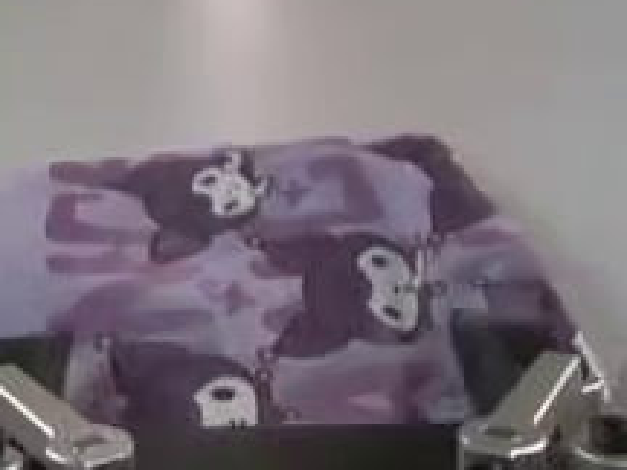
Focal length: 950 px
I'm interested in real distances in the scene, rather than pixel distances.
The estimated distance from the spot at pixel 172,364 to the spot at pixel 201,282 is 1in.
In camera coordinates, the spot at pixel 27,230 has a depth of 11in.
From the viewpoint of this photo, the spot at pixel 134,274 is 10in away.
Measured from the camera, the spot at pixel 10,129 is 13in away.
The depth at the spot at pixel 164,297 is 10in.
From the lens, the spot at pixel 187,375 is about 10in away.
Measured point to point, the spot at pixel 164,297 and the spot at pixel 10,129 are 5in apart.
